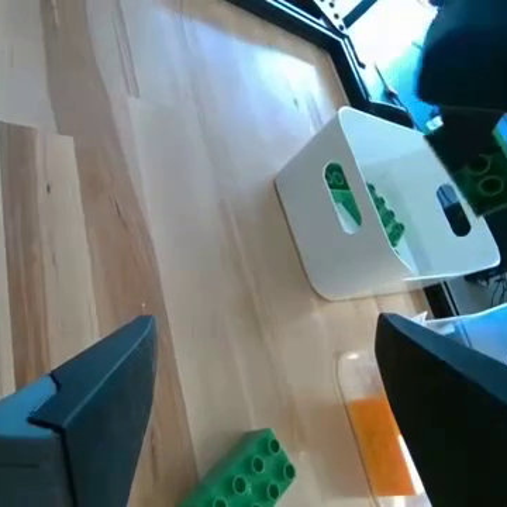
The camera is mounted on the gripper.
Question: The green block at (249, 479): does the gripper go up or down in its camera picture to point straight at it?
Answer: down

Question: From the fingertips, how far forward (along the gripper axis) is the green block at (249, 479)? Use metres.
Answer: about 0.086 meters

